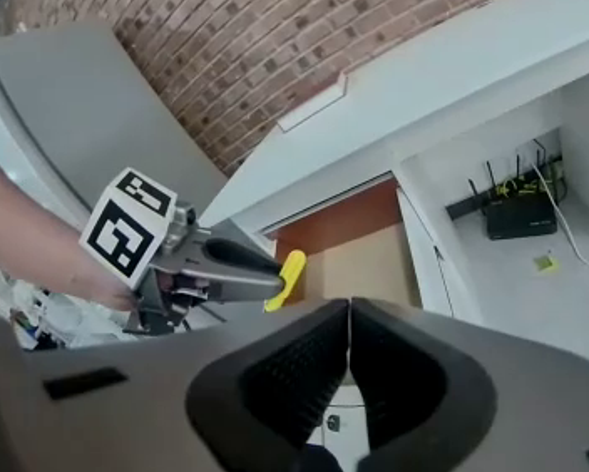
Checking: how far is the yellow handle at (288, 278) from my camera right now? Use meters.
I'd say 0.287m.
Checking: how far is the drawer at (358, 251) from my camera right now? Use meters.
I'd say 0.518m.
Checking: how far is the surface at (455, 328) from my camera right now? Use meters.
I'd say 0.070m.
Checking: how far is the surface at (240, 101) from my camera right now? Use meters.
I'd say 0.878m.
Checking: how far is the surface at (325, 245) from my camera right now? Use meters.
I'd say 0.567m.
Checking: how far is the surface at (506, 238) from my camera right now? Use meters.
I'd say 0.724m.
